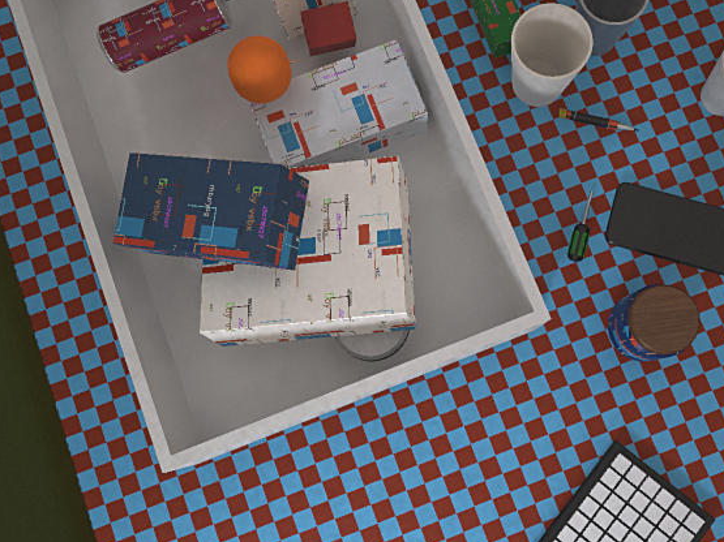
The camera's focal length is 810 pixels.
[request] Looking at this photo, is the spot at x=102, y=147 or the spot at x=295, y=258 farther from where the picture was taken?
[reply] spot at x=102, y=147
[request] Does the spot at x=390, y=500 sit beyond the 130 cm mark from the camera?
[reply] no
[request] Camera distance of the spot at x=217, y=404 (cm)? A rough figure will do.
[reply] 91
